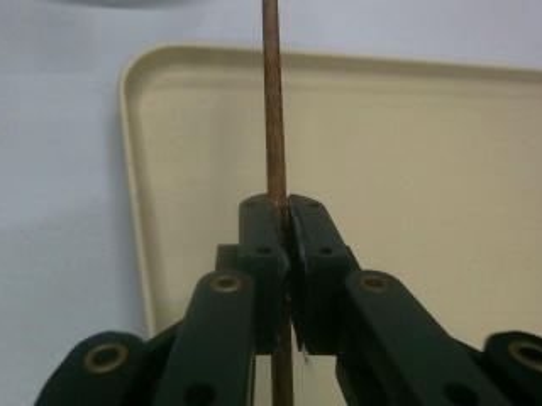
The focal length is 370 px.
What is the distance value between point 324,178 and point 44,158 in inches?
5.06

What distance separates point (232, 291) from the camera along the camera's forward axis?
0.225 feet

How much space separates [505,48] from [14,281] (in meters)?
0.387

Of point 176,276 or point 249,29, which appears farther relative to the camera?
point 249,29

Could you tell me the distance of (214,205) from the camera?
0.160 metres

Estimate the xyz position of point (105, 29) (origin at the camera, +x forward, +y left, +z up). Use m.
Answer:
(0.185, 0.086, 0.091)

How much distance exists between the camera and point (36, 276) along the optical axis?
0.414 ft

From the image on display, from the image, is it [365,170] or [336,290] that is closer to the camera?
[336,290]

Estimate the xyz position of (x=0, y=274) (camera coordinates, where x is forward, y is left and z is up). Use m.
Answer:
(0.123, 0.096, -0.026)

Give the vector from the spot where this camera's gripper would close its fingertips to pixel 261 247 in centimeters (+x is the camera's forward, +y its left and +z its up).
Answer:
(-3.5, 0.3, -0.2)

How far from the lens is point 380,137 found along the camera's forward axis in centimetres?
21.7

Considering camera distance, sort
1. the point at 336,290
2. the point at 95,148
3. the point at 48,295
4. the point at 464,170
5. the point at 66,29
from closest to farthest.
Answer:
1. the point at 336,290
2. the point at 48,295
3. the point at 95,148
4. the point at 66,29
5. the point at 464,170

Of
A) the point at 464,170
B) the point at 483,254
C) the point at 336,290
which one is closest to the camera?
the point at 336,290

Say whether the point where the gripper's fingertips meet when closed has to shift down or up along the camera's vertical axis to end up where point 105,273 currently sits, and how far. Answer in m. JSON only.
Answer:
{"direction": "down", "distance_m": 0.019}

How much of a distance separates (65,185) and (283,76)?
128mm

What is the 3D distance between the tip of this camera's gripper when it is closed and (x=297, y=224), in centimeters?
2.4

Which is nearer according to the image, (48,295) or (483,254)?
(48,295)

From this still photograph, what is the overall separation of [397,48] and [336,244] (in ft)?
0.776

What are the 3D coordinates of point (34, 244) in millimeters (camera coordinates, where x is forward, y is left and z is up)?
(131, 88, -16)

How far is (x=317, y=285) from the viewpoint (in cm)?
7.5

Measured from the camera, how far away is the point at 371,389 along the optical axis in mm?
63

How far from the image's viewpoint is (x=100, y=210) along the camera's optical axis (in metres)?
0.144

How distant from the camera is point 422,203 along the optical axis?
0.679ft

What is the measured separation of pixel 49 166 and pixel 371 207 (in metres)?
0.151

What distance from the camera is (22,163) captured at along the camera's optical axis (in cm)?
14.2

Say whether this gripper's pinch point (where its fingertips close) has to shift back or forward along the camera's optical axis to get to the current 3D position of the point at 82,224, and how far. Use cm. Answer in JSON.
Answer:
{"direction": "forward", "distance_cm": 2.6}

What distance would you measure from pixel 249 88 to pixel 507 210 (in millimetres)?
170
